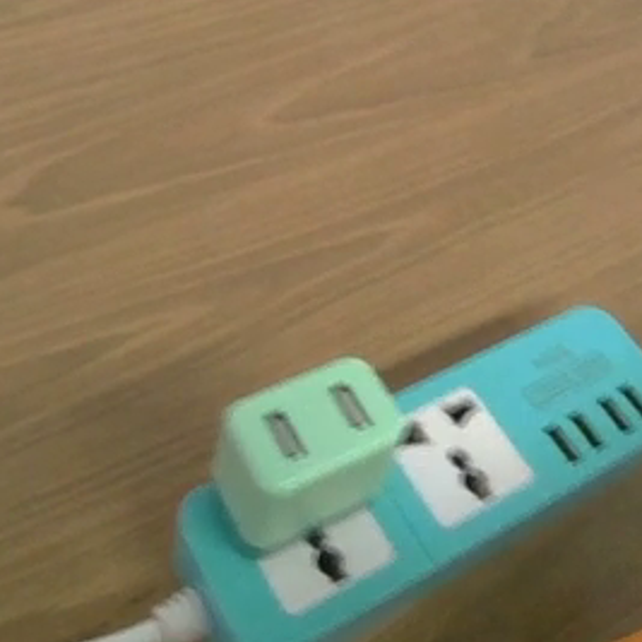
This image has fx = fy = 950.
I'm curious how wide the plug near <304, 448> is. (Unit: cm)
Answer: 4.8 centimetres
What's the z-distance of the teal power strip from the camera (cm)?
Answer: 28.7 centimetres
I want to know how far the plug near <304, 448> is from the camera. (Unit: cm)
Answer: 21.9 centimetres
